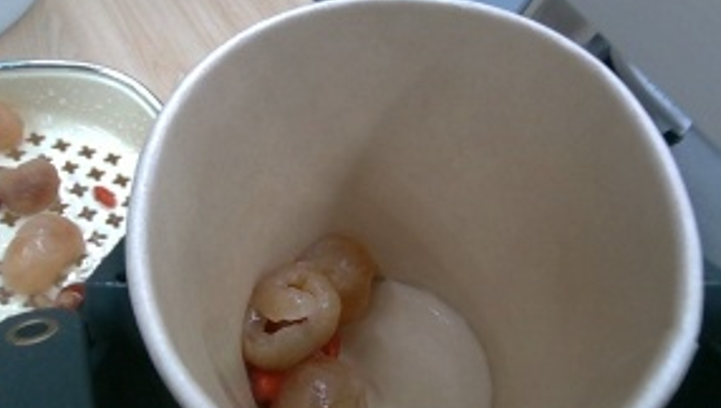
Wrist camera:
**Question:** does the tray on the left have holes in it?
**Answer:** Yes, it's perforated.

**Question:** Please tell me the depth of the cup at pixel (507,157) as seen from the camera.
**Answer:** 103 mm.

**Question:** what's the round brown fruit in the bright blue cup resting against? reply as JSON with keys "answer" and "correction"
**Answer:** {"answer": "the inside wall of the cup", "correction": "the cup is white/off-white, not bright blue"}

**Question:** So how far away from us is the point at (326,18) in this picture?
**Answer:** 88 mm.

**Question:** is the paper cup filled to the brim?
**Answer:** No, it's mostly empty.

**Question:** Quick one: the point at (283,54) or the point at (399,142), which is farther out from the camera?
**Answer:** The point at (399,142).

